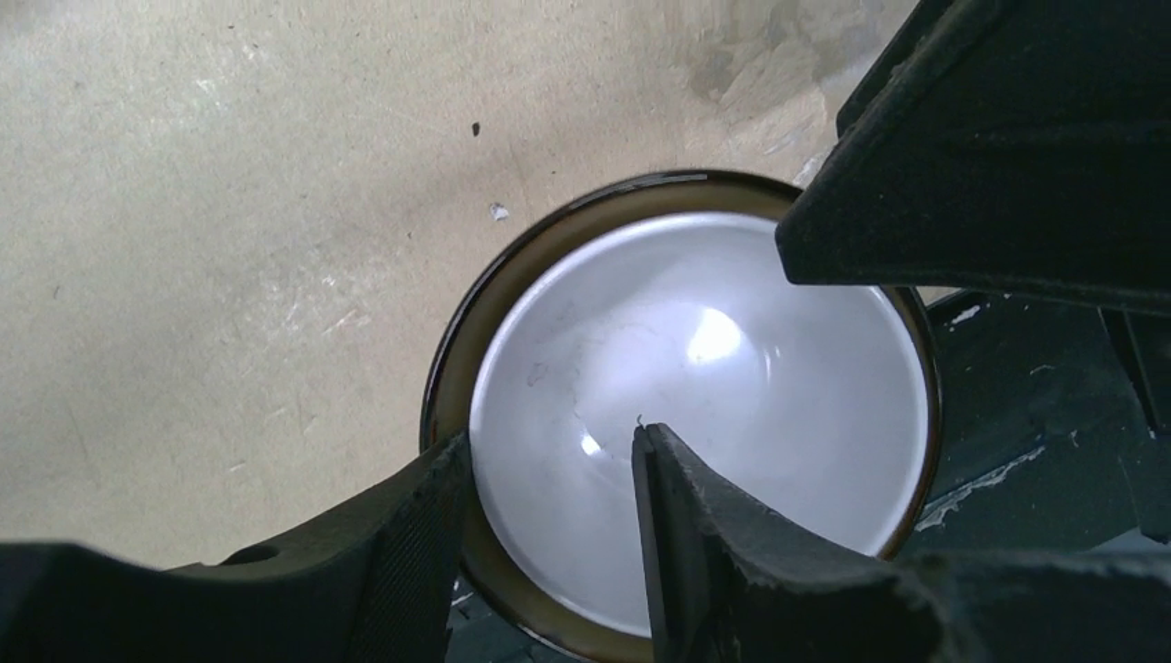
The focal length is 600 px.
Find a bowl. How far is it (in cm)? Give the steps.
Position in the image: (631, 321)
Edges: (476, 489), (916, 298)
Size in pixels = √((916 − 476)² + (489 − 298)²) = 480 px
True size ≈ 11.3 cm
Distance = focal length × true size / size in pixels = 600 × 11.3 / 480 = 14.1 cm
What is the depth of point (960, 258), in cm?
9.1
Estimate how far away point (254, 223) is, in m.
0.18
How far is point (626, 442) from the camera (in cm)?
15.9
